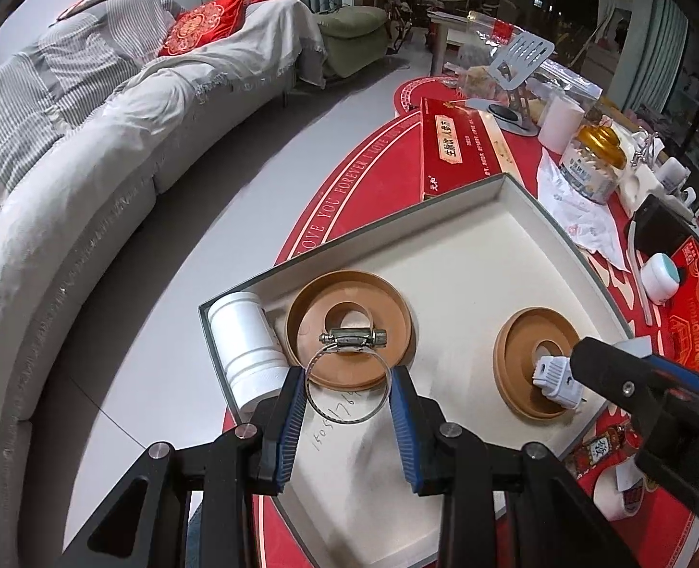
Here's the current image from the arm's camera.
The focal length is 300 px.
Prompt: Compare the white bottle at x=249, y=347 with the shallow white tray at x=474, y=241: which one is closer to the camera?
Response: white bottle

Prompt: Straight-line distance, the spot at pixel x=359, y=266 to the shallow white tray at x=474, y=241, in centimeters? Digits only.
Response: 10.5

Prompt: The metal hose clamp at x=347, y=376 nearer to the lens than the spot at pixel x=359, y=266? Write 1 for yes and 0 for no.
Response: 1

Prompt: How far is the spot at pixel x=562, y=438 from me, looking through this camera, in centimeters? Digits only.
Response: 15.0

